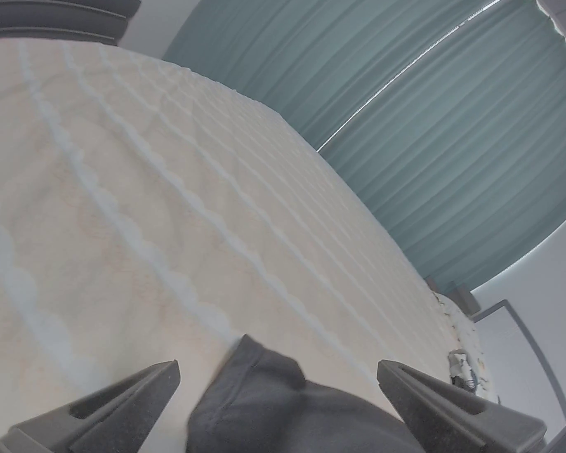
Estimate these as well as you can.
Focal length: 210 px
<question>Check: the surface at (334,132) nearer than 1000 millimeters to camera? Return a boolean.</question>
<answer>false</answer>
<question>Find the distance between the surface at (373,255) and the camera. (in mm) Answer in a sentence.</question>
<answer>The depth of the surface at (373,255) is 556 millimeters.</answer>
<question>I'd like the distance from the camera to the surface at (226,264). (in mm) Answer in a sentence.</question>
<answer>From where the picture was taken, the surface at (226,264) is about 170 millimeters away.</answer>
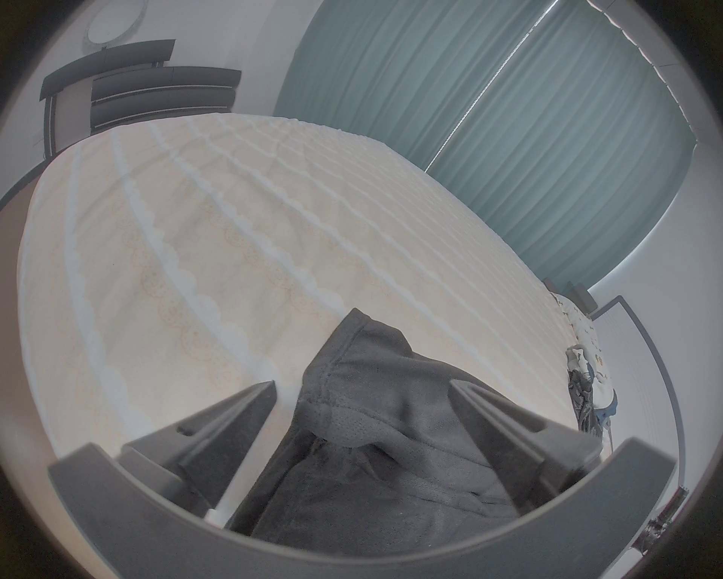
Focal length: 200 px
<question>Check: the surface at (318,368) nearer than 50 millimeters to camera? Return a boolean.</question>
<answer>false</answer>
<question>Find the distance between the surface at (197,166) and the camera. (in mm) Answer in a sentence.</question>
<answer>The depth of the surface at (197,166) is 180 millimeters.</answer>
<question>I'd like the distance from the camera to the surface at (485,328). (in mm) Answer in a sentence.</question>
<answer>From where the picture was taken, the surface at (485,328) is about 263 millimeters away.</answer>
